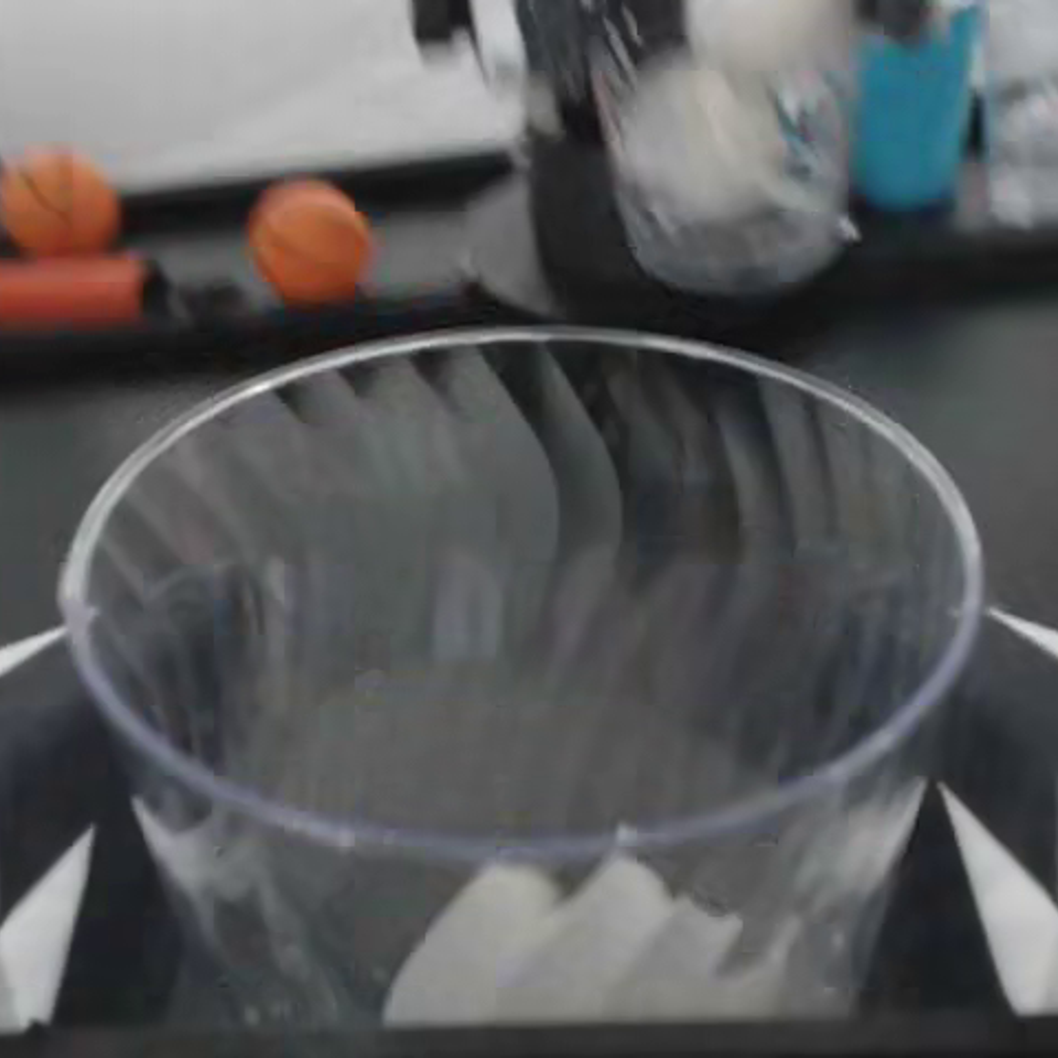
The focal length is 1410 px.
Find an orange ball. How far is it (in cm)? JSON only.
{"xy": [307, 232], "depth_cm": 73.1}
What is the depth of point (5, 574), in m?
0.603
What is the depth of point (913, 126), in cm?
72.3
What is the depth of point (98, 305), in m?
0.756
